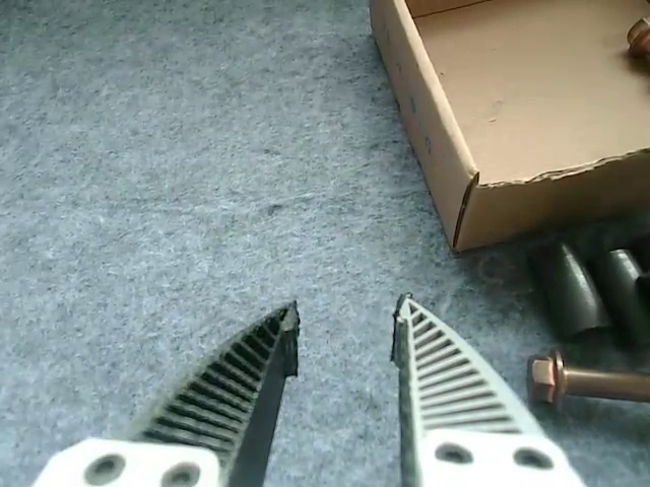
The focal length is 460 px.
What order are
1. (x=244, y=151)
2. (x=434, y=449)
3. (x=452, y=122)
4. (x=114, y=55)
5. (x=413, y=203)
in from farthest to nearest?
(x=114, y=55)
(x=244, y=151)
(x=413, y=203)
(x=452, y=122)
(x=434, y=449)

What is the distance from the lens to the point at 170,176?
238 millimetres

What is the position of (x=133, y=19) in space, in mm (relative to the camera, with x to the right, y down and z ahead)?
(-128, -150, 309)

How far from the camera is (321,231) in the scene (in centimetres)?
20.9

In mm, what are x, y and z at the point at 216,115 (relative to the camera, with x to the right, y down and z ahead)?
(-60, -71, 254)

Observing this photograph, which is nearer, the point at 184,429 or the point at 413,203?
the point at 184,429

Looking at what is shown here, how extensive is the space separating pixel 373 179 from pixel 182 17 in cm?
18.5

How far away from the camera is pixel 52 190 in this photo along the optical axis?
0.246 meters

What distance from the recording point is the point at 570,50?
236 millimetres

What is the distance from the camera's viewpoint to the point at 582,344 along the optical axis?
169 millimetres

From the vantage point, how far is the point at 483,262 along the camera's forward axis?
7.48 inches

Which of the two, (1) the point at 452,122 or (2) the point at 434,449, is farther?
(1) the point at 452,122

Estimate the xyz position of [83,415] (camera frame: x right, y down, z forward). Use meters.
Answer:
(-0.097, 0.069, 0.185)

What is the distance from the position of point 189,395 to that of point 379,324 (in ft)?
0.342

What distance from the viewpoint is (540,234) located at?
0.191m

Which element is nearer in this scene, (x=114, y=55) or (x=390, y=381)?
(x=390, y=381)

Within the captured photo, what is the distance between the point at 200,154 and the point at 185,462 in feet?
0.632

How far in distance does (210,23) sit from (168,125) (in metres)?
0.085

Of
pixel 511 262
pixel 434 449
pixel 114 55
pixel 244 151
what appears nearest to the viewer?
pixel 434 449

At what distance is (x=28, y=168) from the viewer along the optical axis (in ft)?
0.840

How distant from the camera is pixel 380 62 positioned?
0.255 m

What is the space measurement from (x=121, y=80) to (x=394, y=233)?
0.197 metres

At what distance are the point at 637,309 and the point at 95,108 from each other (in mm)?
287
